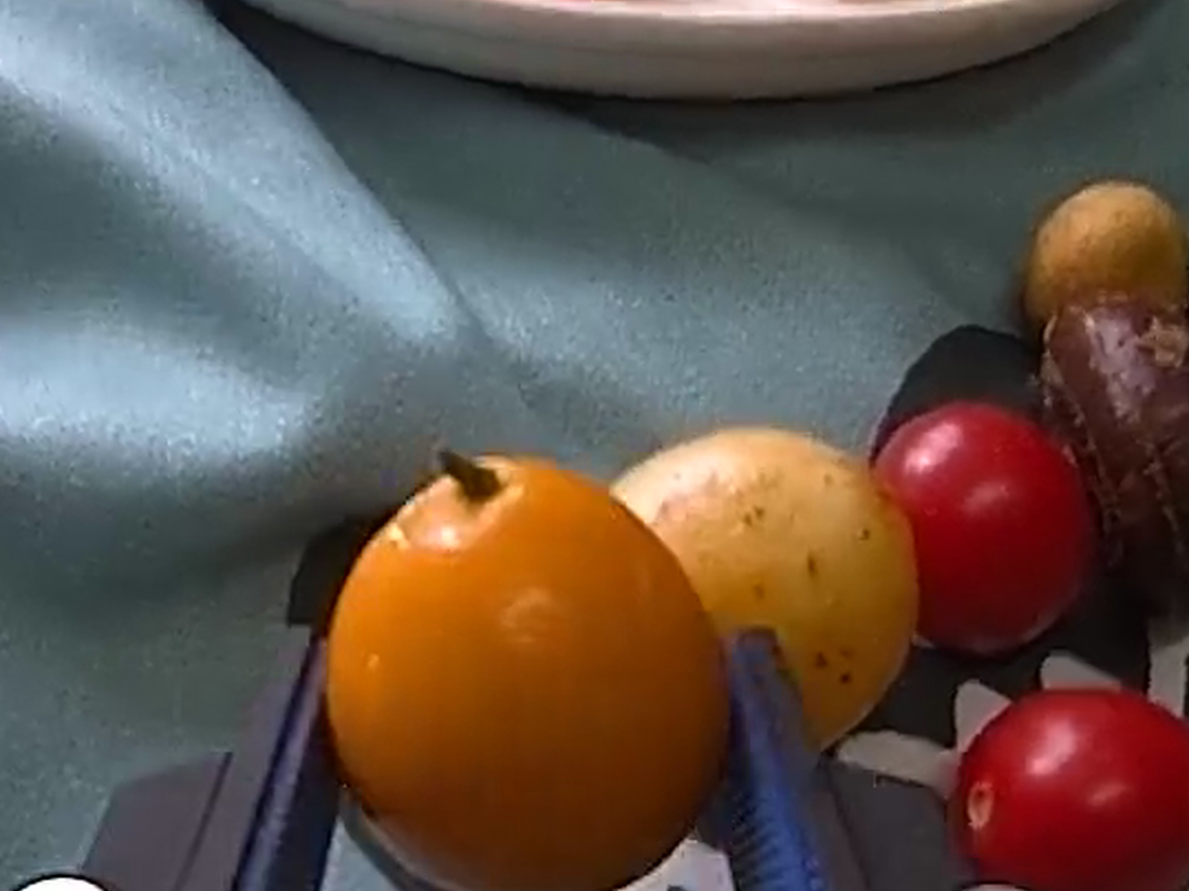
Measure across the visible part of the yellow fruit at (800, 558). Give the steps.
True size ≈ 3.5 cm
Opposite edges: (708, 433), (893, 685)
Size in pixels = √((893 - 708)² + (685 - 433)²) = 313 px
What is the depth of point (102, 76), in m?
0.21
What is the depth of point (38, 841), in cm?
14.0
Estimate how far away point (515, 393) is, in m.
0.17
